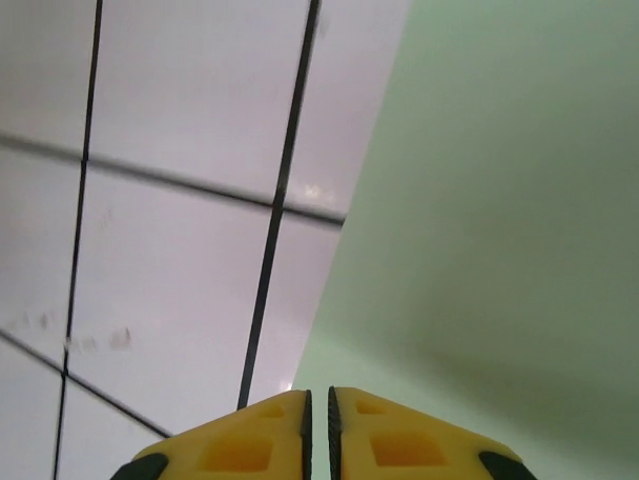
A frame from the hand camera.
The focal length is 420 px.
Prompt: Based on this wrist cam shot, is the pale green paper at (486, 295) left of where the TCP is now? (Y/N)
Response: N

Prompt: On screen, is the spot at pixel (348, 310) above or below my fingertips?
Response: above

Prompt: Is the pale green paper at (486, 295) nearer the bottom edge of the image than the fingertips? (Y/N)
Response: N

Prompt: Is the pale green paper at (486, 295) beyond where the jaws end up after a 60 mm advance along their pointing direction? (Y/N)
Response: N

